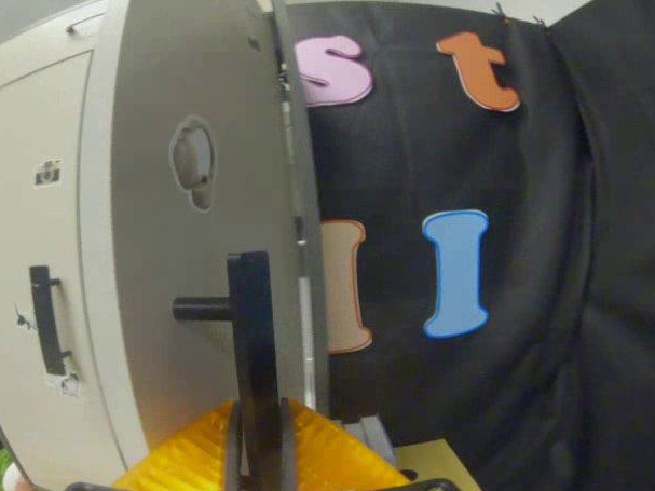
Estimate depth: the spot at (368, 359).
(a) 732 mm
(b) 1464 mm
a
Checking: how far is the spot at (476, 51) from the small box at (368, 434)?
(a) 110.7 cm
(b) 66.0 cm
a
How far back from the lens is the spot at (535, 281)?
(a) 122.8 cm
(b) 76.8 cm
b
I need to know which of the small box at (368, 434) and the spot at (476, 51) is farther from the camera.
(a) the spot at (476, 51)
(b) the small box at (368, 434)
a
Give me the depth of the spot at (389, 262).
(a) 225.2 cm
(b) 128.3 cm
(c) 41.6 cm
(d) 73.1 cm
d
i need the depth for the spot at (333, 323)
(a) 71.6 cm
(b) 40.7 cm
a
